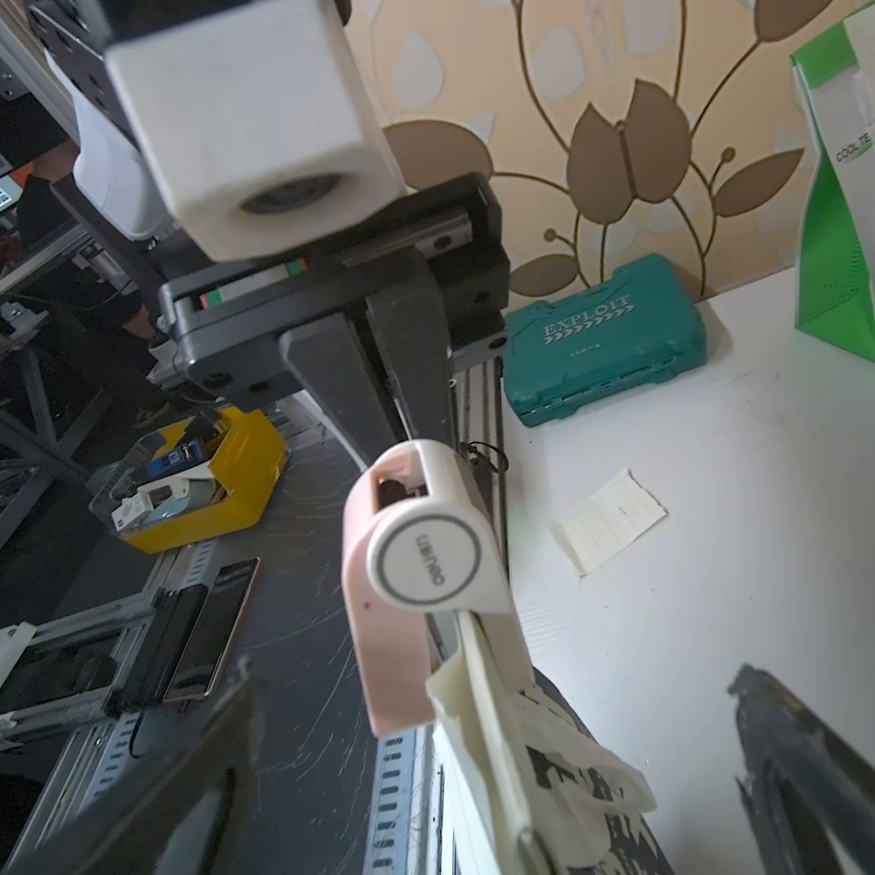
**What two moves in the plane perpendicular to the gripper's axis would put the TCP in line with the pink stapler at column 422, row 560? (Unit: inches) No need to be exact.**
Left 1 in; up 1 in.

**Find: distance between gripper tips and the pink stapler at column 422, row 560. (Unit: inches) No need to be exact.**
About 1 in.

